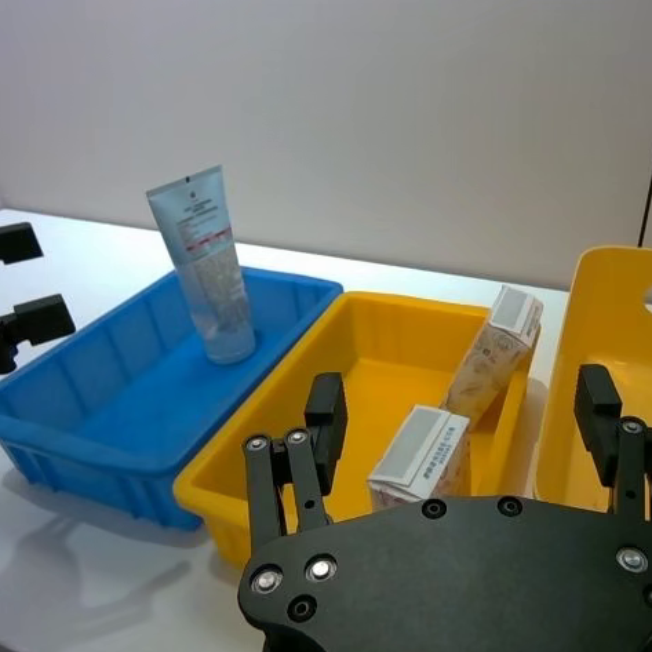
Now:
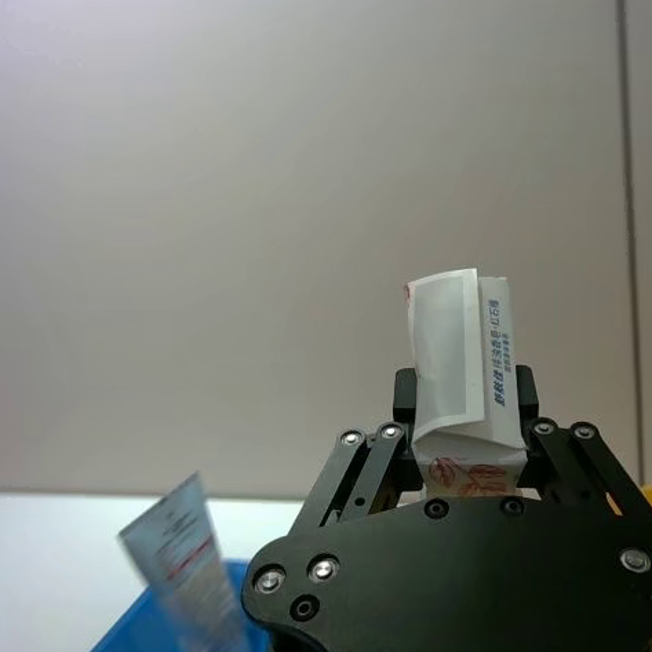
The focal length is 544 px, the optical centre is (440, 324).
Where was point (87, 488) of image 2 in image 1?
[111, 221]
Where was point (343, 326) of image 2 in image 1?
[370, 65]
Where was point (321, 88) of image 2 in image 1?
out of view
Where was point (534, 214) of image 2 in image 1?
out of view
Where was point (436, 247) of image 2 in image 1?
out of view
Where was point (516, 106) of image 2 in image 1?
out of view
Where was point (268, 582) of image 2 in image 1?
on the gripper
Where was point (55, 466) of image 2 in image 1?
[82, 195]
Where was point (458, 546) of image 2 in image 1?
on the gripper
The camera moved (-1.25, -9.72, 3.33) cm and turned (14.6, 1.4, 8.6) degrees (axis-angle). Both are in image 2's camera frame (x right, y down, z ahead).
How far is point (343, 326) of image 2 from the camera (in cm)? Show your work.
Same point in image 1: (370, 65)
Lens distortion: small
Without the rotation = (370, 65) rotated by (-14.6, -1.4, -8.6) degrees = (337, 231)
Shift in y = 231 - 326 = -95 px
Pixels from centre = 231 - 324 = -93 px
Depth = (focal length * move down - pixels from centre * move ahead) / shift = (544 * (-9.72) - (-93) * 3.33) / (-95) = (-5287.68 - (-309.69)) / (-95) = -4977.99 / (-95) = 52.4 cm
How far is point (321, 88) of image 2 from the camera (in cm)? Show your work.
Same point in image 1: out of view, so can't triangulate
Depth by eye: about 44.4 cm
